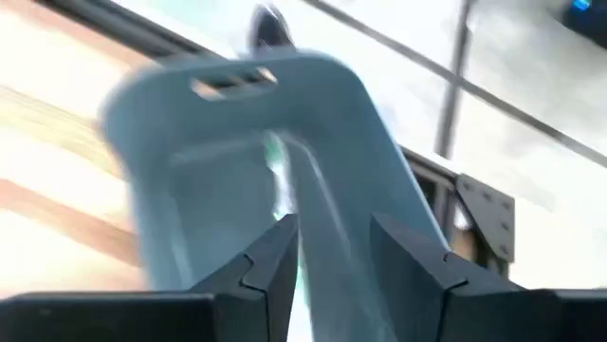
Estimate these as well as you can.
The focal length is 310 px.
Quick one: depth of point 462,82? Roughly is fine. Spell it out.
One hundred seventy-two centimetres

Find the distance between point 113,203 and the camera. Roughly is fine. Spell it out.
Twenty centimetres

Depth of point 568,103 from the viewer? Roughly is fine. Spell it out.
One hundred ninety-five centimetres

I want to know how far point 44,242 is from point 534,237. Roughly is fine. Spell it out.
Thirty-six centimetres

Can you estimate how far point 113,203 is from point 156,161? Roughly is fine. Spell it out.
Four centimetres

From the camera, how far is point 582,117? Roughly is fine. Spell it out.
One hundred ninety-four centimetres

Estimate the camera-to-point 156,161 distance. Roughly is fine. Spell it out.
Twenty centimetres

